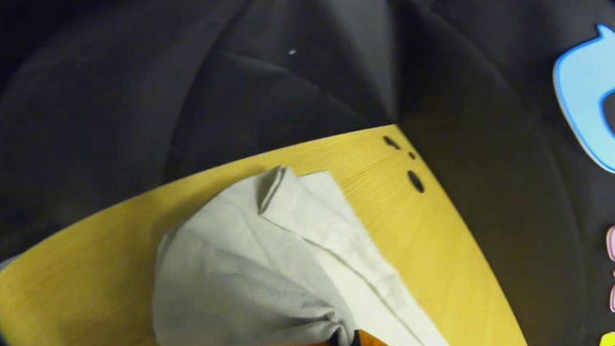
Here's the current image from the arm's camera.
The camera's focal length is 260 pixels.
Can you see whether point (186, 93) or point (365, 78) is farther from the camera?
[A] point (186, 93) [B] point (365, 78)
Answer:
B
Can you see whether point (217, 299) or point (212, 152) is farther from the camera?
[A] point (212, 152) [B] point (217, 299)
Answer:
A
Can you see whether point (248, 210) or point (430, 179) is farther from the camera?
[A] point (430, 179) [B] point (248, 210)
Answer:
A
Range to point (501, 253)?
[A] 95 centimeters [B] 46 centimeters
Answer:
B
